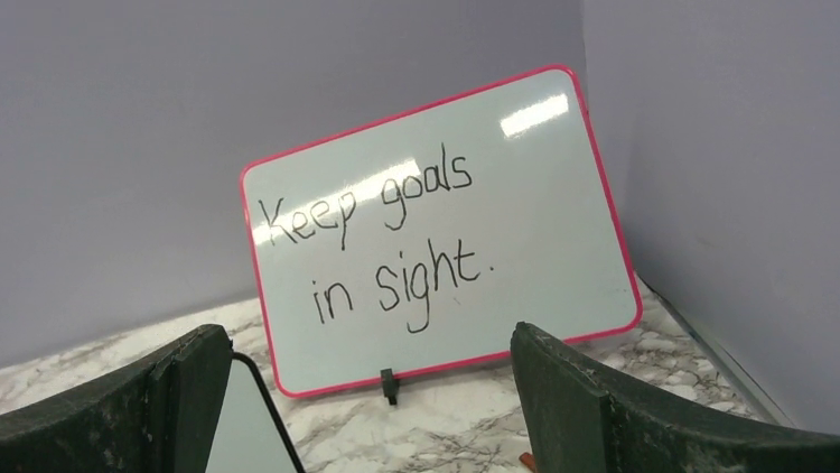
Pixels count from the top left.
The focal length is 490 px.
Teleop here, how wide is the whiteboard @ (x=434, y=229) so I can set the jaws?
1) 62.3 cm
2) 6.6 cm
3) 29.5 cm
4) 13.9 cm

3)

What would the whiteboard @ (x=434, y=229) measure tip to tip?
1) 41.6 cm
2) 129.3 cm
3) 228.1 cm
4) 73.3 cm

1)

